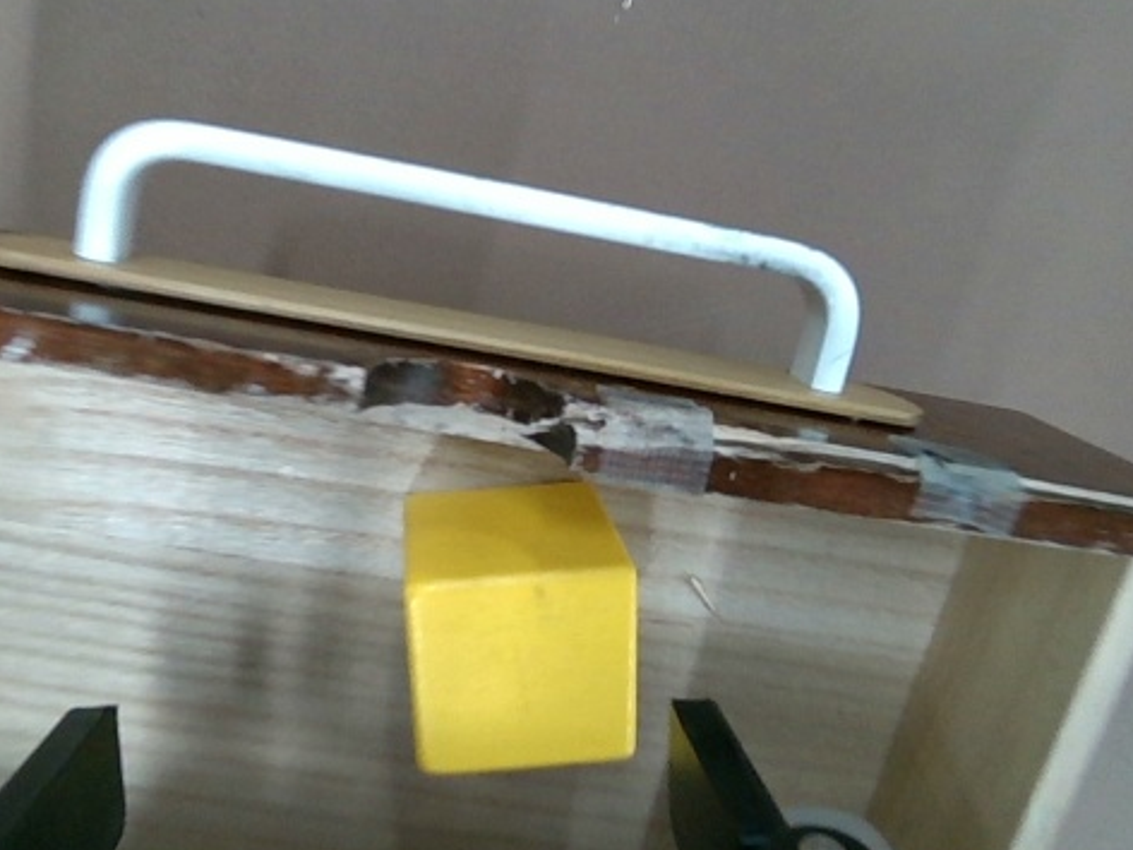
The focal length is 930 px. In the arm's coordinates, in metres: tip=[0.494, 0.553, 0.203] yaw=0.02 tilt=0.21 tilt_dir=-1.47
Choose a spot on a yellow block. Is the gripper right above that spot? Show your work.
Yellow block: pixel (519, 620)
Where the gripper would land: (402, 632)
Gap right in the image ≈ 0.023 m
Gap up in the image ≈ 0.003 m
Image right, in the arm's axes = (cos(yaw), sin(yaw)) = (cos(0.02), sin(0.02)) = (1.000, 0.020)
Image up, in the arm's axes = (-sin(yaw), cos(yaw)) = (-0.020, 1.000)
Move = gap right × image right + gap up × image up = 0.023 × (1.000, 0.020) + 0.003 × (-0.020, 1.000) = (0.023, 0.003) m
Goal = tip + move = (0.494, 0.553) + (0.023, 0.003) = (0.517, 0.556) m
Distance to move = √(0.023² + 0.003²) = 0.023 m
Lined up (within 0.02 m)? 0.023 ≥ 0.02, so no
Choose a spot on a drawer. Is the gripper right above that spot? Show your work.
Drawer: pixel (169, 596)
Where the gripper would land: (402, 632)
Gap right in the image ≈ -0.064 m
Gap up in the image ≈ -0.023 m, ignoring height (the point only appears above the landing spot because of the viewpoint)
Image right, in the arm's axes = (cos(yaw), sin(yaw)) = (cos(0.02), sin(0.02)) = (1.000, 0.020)
Image up, in the arm's axes = (-sin(yaw), cos(yaw)) = (-0.020, 1.000)
Move = gap right × image right + gap up × image up = -0.064 × (1.000, 0.020) + (-0.023) × (-0.020, 1.000) = (-0.064, -0.024) m
Goal = tip + move = (0.494, 0.553) + (-0.064, -0.024) = (0.430, 0.529) m
Distance to move = √((-0.064)² + (-0.024)²) = 0.068 m
Lined up (within 0.02 m)? 0.068 ≥ 0.02, so no
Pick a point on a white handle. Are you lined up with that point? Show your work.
White handle: pixel (483, 200)
Where the gripper would land: (402, 632)
Gap right in the image ≈ 0.018 m
Gap up in the image ≈ 0.083 m
Image right, in the arm's axes = (cos(yaw), sin(yaw)) = (cos(0.02), sin(0.02)) = (1.000, 0.020)
Image up, in the arm's axes = (-sin(yaw), cos(yaw)) = (-0.020, 1.000)
Move = gap right × image right + gap up × image up = 0.018 × (1.000, 0.020) + 0.083 × (-0.020, 1.000) = (0.016, 0.083) m
Goal = tip + move = (0.494, 0.553) + (0.016, 0.083) = (0.510, 0.636) m
Distance to move = √(0.016² + 0.083²) = 0.085 m
Lined up (within 0.02 m)? 0.085 ≥ 0.02, so no
